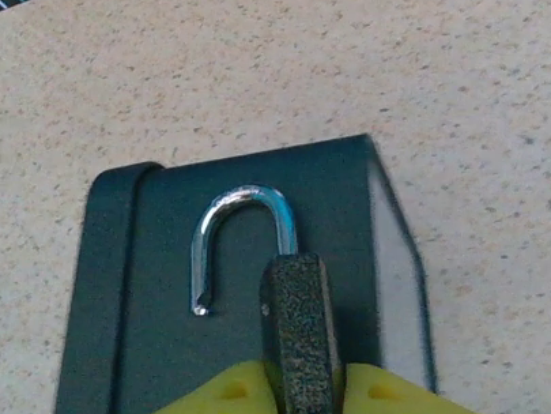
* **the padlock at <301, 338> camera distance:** 0.081 metres
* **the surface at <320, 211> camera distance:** 0.121 metres
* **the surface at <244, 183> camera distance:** 0.130 metres
